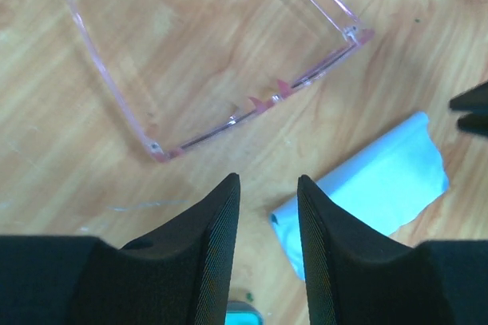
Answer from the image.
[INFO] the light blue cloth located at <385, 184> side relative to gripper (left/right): right
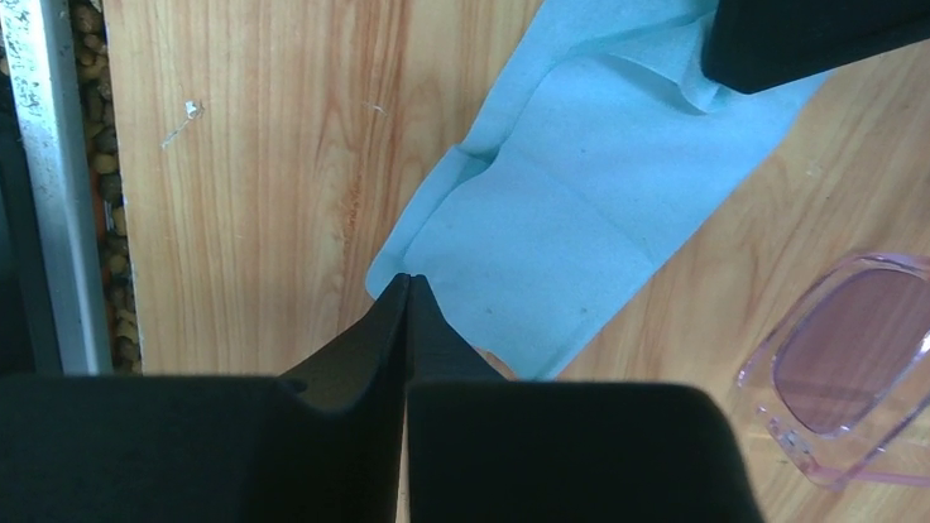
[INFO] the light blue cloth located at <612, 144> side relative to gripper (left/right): right
